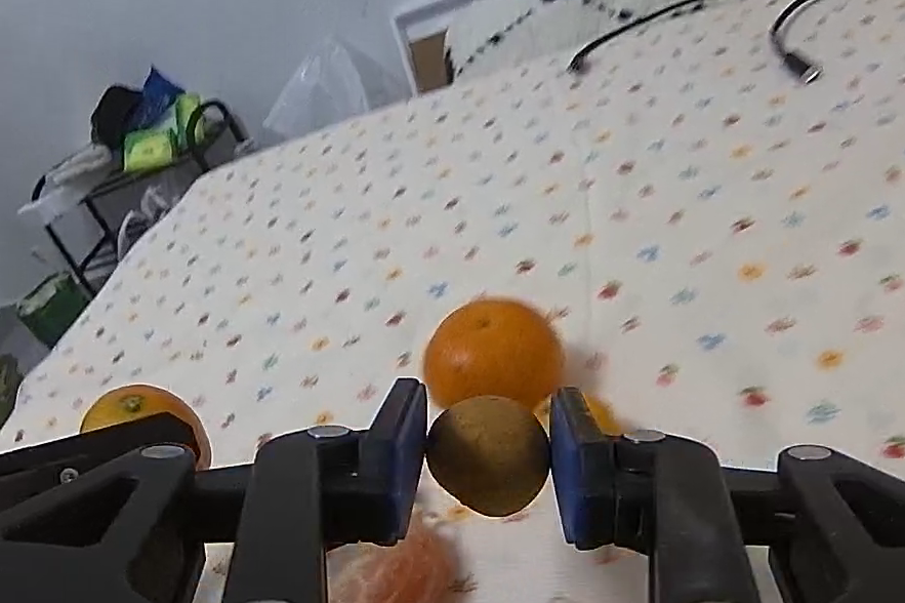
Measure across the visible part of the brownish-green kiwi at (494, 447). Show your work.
Actual size ≈ 1.9 cm
Edges: (454, 497), (526, 408)
Apparent size = √((526 - 454)² + (497 - 408)²) = 114 px
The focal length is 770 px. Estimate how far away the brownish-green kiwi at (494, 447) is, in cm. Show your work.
Distance from the camera = focal length · actual size / apparent size = 770 · 1.9 / 114 = 12.8 cm
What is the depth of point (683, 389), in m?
0.224
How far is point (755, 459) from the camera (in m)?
0.192
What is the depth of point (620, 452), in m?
0.100
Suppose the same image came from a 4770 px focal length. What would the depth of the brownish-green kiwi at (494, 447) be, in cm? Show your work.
Distance from the camera = focal length · actual size / apparent size = 4770 · 1.9 / 114 = 79.5 cm
